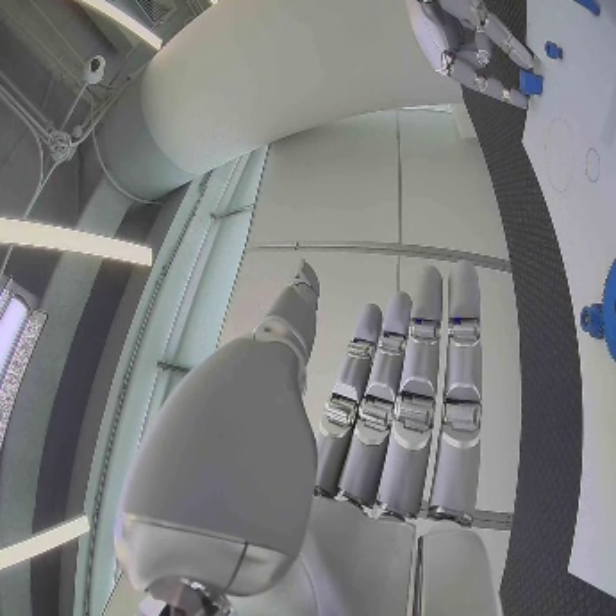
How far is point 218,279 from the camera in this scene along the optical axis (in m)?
1.80

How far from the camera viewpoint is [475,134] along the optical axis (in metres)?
1.13

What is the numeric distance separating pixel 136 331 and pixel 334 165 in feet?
5.34

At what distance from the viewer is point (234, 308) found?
49.07 inches

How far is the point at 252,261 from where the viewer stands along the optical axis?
1.31 meters

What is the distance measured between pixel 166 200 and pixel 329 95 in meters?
1.55

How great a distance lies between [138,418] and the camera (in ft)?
4.88

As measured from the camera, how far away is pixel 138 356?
1525 mm

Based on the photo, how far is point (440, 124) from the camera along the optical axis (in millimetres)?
1247

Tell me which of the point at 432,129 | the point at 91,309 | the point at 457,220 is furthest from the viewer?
the point at 91,309

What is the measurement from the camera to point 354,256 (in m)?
1.12

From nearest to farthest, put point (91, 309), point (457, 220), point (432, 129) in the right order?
point (457, 220) → point (432, 129) → point (91, 309)

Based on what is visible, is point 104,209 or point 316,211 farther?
point 104,209

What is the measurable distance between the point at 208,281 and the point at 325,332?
1.21m

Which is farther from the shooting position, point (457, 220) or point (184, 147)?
point (184, 147)

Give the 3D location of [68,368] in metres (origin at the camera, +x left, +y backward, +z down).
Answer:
(1.959, -1.356, 0.315)

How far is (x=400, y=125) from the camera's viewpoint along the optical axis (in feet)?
4.33

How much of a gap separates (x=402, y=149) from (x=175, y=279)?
1793mm

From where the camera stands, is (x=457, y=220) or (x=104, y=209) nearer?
(x=457, y=220)

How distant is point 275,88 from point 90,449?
86.04 inches

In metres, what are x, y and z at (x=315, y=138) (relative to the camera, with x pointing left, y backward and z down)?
(-0.059, -1.489, -0.898)

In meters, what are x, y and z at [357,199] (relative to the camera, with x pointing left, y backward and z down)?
(-0.259, -1.218, -0.454)

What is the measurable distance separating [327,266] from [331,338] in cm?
28.3
